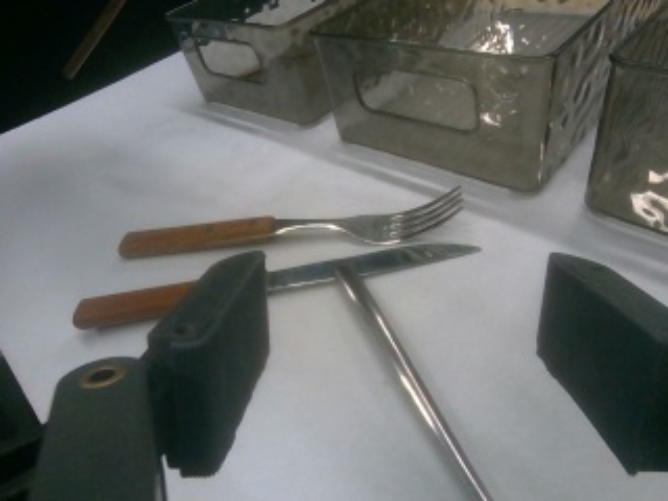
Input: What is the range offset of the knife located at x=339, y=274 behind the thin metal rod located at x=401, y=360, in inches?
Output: Roughly 1.6 in
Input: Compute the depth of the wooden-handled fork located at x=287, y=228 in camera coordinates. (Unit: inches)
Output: Roughly 10.2 in
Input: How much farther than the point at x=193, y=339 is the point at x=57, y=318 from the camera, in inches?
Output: Roughly 7.5 in
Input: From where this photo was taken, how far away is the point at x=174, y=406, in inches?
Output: Roughly 2.7 in
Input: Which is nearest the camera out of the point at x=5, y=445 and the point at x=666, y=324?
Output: The point at x=666, y=324
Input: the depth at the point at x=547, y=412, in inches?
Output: Roughly 6.2 in
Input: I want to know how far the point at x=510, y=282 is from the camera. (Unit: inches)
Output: Roughly 8.0 in
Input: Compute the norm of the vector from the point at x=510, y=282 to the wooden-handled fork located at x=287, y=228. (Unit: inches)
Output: Roughly 4.9 in
